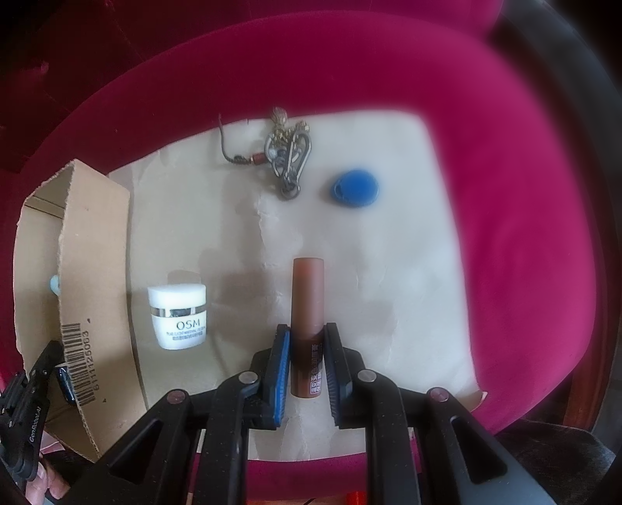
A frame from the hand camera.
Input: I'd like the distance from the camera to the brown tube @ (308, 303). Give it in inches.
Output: 4 inches, roughly.
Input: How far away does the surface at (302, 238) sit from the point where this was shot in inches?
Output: 6 inches or so.
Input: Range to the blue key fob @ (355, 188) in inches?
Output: The depth is 6 inches.
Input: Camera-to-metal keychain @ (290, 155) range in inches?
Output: Maybe 6 inches.
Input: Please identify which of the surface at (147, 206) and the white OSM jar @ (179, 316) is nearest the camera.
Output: Looks like the white OSM jar @ (179, 316).
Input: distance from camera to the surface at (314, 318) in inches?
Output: It's roughly 4 inches from the lens.
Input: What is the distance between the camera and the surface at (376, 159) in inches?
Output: It's roughly 6 inches from the lens.
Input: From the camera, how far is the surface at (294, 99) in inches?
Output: Maybe 6 inches.
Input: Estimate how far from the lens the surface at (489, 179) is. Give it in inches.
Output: The surface at (489, 179) sits about 6 inches away.
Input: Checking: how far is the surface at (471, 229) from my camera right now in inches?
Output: Roughly 6 inches.
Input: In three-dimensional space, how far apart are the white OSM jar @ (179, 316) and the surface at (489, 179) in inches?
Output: 10 inches
